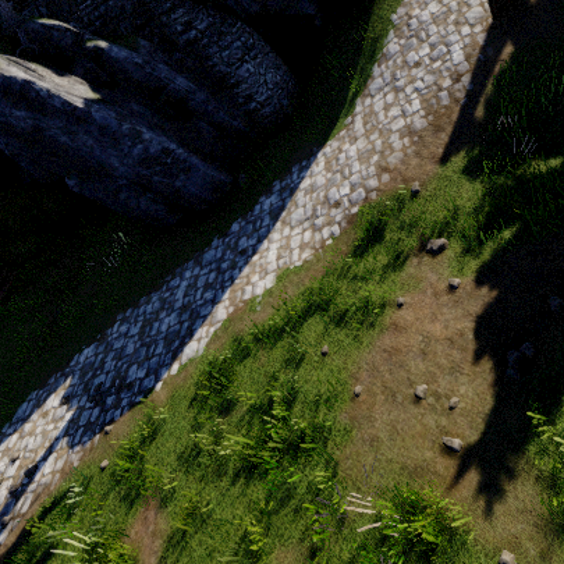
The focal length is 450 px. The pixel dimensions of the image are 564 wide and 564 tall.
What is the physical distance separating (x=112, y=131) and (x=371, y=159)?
21.3 feet

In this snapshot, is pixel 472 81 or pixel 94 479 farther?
pixel 94 479

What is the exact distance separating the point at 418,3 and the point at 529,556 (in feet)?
38.5

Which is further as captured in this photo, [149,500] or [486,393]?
[149,500]

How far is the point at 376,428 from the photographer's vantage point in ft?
22.9

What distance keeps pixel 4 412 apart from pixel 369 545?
418 inches

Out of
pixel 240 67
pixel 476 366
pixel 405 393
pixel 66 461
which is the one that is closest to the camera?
pixel 476 366

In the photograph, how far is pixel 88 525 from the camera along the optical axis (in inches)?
368

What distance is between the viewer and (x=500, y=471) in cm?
553

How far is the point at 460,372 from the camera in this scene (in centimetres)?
662

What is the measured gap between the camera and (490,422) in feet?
19.5

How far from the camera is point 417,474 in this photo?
20.6 feet

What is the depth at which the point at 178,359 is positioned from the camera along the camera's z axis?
1050 centimetres

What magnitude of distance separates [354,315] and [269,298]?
7.44ft

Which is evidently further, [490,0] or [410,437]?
[490,0]

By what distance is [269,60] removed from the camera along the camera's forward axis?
13323mm

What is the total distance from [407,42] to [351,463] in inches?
380

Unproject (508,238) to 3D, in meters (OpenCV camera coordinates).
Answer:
(3.95, -0.75, 7.25)

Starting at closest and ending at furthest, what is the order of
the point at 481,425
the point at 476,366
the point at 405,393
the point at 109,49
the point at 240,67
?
the point at 481,425
the point at 476,366
the point at 405,393
the point at 109,49
the point at 240,67

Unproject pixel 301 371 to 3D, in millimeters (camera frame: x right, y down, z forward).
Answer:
(417, 1568, 8369)

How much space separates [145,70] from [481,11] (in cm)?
874

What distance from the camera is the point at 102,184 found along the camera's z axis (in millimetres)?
13204

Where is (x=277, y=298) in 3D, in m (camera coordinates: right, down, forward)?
(-0.02, 0.31, 9.76)
